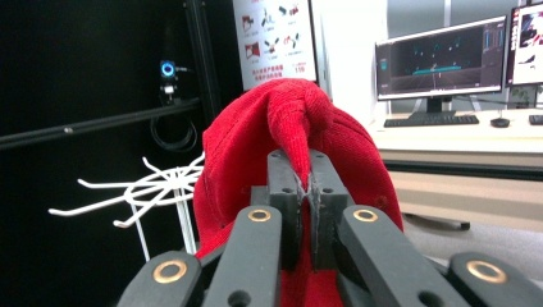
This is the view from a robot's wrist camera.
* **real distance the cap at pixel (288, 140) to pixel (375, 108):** 173.9 cm
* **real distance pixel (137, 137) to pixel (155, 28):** 50.4 cm
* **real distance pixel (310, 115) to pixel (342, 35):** 145.4 cm
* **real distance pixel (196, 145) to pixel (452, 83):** 139.1 cm
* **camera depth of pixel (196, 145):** 150.0 cm
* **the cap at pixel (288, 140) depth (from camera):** 11.1 cm
